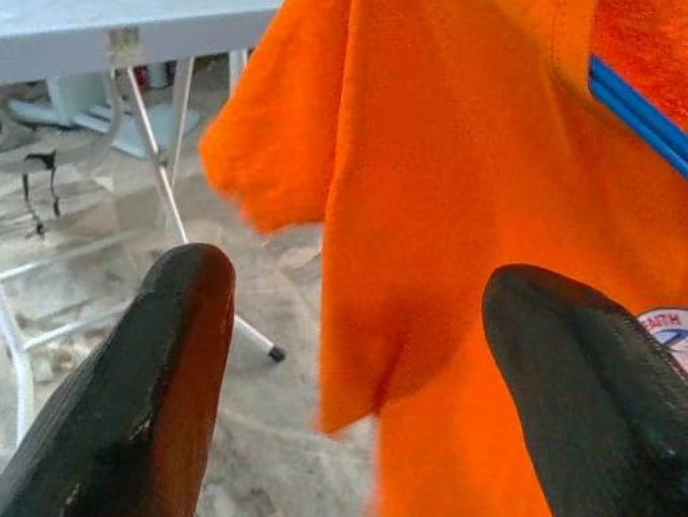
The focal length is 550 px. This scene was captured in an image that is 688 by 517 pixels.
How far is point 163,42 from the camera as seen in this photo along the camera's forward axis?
1.675 feet

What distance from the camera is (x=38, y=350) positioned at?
1059mm

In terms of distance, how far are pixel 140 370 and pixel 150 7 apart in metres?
0.567

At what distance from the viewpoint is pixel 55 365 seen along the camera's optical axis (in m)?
1.039

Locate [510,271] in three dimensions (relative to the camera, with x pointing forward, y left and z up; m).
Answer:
(0.098, -0.030, -0.002)

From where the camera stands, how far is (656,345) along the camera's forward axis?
0.069 meters

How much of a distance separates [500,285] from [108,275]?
4.174 ft

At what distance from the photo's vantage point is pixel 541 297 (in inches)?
3.33

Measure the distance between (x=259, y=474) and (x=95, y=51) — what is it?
2.337ft

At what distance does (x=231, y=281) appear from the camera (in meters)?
0.095

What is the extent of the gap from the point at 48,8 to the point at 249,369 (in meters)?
0.734

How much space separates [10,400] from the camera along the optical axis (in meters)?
0.972

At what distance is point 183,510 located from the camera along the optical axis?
0.233 ft

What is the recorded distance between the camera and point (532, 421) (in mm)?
84

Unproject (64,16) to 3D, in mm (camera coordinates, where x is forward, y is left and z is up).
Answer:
(485, 256, 222)

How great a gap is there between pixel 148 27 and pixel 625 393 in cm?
53.8

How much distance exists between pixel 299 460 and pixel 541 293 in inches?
36.71

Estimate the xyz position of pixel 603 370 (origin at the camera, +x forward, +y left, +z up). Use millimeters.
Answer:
(67, -31, -13)
